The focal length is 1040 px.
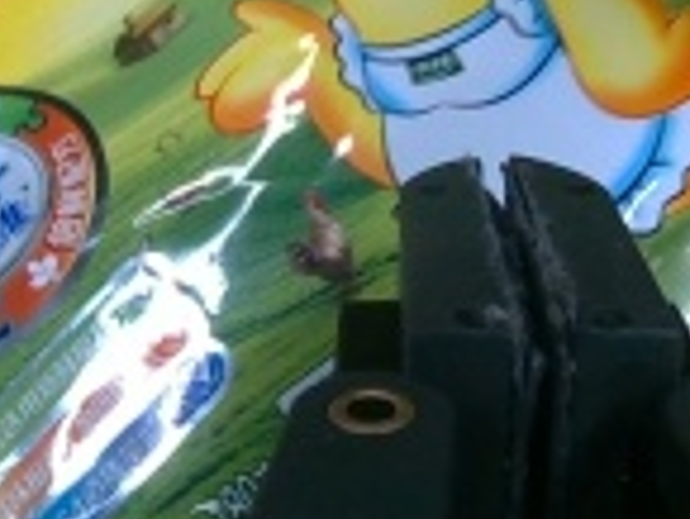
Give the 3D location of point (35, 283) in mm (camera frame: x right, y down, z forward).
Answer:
(-38, 3, 132)

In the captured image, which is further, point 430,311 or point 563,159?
point 563,159

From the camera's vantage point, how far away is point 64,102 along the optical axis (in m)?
0.143

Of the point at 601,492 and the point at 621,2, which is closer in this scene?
the point at 601,492

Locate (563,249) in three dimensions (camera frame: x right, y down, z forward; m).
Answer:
(0.018, -0.001, 0.085)

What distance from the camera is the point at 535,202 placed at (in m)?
0.093

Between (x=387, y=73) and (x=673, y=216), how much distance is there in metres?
0.042

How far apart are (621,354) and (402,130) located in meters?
0.066

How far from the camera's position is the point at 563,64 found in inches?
5.44

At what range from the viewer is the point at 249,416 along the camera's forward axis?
12.2 centimetres

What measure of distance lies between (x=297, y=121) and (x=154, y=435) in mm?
43

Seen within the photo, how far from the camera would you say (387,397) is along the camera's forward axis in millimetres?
72

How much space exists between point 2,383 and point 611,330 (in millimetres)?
82

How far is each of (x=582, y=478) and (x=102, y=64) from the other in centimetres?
9.6

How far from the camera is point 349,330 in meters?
0.090

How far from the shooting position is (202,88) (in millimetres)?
139

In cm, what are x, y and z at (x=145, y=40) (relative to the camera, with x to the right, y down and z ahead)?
(-2.8, -3.1, 14.5)

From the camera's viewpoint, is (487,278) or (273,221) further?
(273,221)

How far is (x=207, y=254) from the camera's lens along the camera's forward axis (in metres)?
0.130

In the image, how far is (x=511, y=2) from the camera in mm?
143
